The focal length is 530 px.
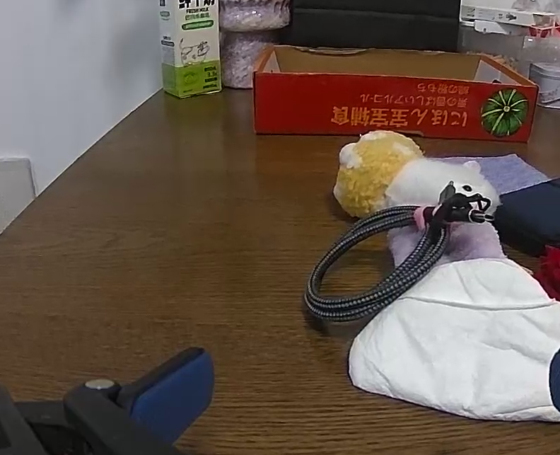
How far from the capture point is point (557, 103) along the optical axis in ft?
2.383

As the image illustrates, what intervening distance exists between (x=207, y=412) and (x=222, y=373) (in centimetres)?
2.7

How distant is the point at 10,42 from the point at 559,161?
0.977 meters

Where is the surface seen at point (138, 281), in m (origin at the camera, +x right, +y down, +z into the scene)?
(-0.091, 0.034, 0.327)

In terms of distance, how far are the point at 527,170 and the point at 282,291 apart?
29.6 centimetres

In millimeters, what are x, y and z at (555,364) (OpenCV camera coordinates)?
(70, 36, 121)

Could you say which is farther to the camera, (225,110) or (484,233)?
(225,110)

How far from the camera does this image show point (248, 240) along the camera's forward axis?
0.372m

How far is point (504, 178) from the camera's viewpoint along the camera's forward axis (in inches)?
17.76

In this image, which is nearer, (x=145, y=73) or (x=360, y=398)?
(x=360, y=398)

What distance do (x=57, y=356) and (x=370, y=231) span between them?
194mm

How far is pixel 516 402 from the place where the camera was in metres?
0.207

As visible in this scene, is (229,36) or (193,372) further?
(229,36)

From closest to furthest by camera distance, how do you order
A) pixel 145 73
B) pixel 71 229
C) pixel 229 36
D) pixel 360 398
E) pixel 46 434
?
pixel 46 434 < pixel 360 398 < pixel 71 229 < pixel 229 36 < pixel 145 73

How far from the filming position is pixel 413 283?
24.7 centimetres

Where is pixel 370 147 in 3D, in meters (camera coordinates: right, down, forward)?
(0.064, -0.057, 0.367)

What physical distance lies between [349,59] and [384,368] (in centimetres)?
60.2

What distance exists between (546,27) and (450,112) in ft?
1.214

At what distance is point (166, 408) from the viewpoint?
11.6 centimetres

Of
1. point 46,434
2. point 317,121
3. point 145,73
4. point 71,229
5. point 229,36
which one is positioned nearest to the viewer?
point 46,434

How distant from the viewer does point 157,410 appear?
11.2cm

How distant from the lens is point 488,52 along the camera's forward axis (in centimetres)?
74.3

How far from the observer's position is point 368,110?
0.558m
